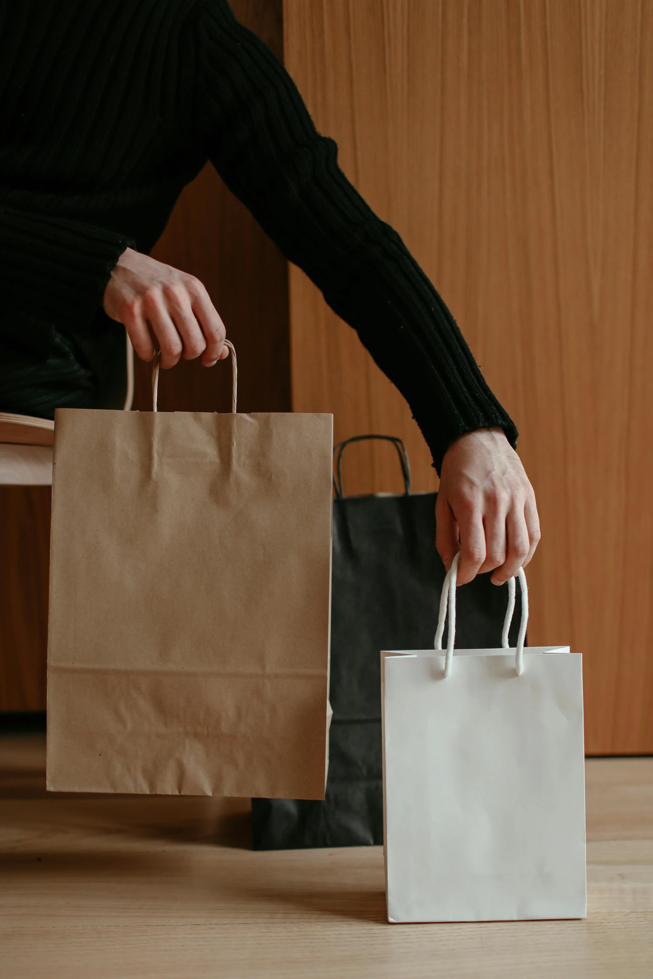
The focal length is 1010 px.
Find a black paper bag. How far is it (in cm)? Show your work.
Pixel: (360, 632)
Opposite edges: (319, 844), (401, 442)
Apparent span = √((401 - 319)² + (844 - 442)²) = 410 px
True span ≈ 39.9 cm
Distance from the camera = focal length · true span / apparent span = 1010 · 39.9 / 410 = 98.3 cm
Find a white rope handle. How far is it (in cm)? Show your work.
Pixel: (452, 613)
Opposite edges: (444, 675), (458, 551)
Apparent span = √((458 - 444)² + (675 - 551)²) = 125 px
True span ≈ 9.7 cm
Distance from the camera = focal length · true span / apparent span = 1010 · 9.7 / 125 = 78.4 cm
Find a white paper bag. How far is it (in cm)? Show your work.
Pixel: (484, 779)
Opposite edges: (454, 562), (486, 920)
Apparent span = √((486 - 454)² + (920 - 562)²) = 359 px
True span ≈ 27.3 cm
Distance from the camera = focal length · true span / apparent span = 1010 · 27.3 / 359 = 76.8 cm
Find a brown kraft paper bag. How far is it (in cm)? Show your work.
Pixel: (188, 605)
Opposite edges: (188, 793), (192, 413)
Apparent span = √((192 - 188)² + (793 - 413)²) = 380 px
True span ≈ 29.9 cm
Distance from the camera = focal length · true span / apparent span = 1010 · 29.9 / 380 = 79.5 cm
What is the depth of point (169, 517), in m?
0.80
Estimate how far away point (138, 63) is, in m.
0.98
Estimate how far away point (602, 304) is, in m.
1.19
